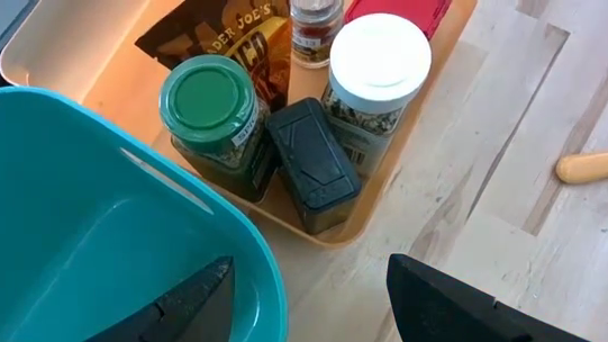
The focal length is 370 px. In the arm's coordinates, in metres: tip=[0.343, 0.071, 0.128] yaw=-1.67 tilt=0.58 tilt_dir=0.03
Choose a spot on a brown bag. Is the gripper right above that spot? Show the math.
Brown bag: at (242, 41)
Where the gripper would land: (312, 282)
Error right in the image ≈ -0.035 m
Error up in the image ≈ 0.125 m
Image right, in the arm's axes = (cos(yaw), sin(yaw)) = (cos(-1.67), sin(-1.67)) = (-0.099, -0.995)
Image up, in the arm's axes = (-sin(yaw), cos(yaw)) = (0.995, -0.099)
Move = error right × image right + error up × image up = -0.035 × (-0.099, -0.995) + 0.125 × (0.995, -0.099) = (0.128, 0.022) m
New position = tip + move = (0.343, 0.071) + (0.128, 0.022) = (0.471, 0.093) m
Length of the move = √(0.128² + 0.022²) = 0.130 m
Lined up (within 0.02 m)? 0.130 ≥ 0.02, so no
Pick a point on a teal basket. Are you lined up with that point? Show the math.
Teal basket: at (50, 214)
Where the gripper would land: (312, 282)
Error right in the image ≈ -0.172 m
Error up in the image ≈ 0.044 m
Image right, in the arm's axes = (cos(yaw), sin(yaw)) = (cos(-1.67), sin(-1.67)) = (-0.099, -0.995)
Image up, in the arm's axes = (-sin(yaw), cos(yaw)) = (0.995, -0.099)
Move = error right × image right + error up × image up = -0.172 × (-0.099, -0.995) + 0.044 × (0.995, -0.099) = (0.061, 0.167) m
New position = tip + move = (0.343, 0.071) + (0.061, 0.167) = (0.404, 0.238) m
Length of the move = √(0.061² + 0.167²) = 0.178 m
Lined up (within 0.02 m)? 0.178 ≥ 0.02, so no
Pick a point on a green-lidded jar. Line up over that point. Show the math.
Green-lidded jar: at (207, 107)
Where the gripper would land: (312, 282)
Error right in the image ≈ -0.046 m
Error up in the image ≈ 0.075 m
Image right, in the arm's axes = (cos(yaw), sin(yaw)) = (cos(-1.67), sin(-1.67)) = (-0.099, -0.995)
Image up, in the arm's axes = (-sin(yaw), cos(yaw)) = (0.995, -0.099)
Move = error right × image right + error up × image up = -0.046 × (-0.099, -0.995) + 0.075 × (0.995, -0.099) = (0.079, 0.038) m
New position = tip + move = (0.343, 0.071) + (0.079, 0.038) = (0.422, 0.109) m
Length of the move = √(0.079² + 0.038²) = 0.088 m
Lined up before the move (within 0.02 m)? 0.088 ≥ 0.02, so no
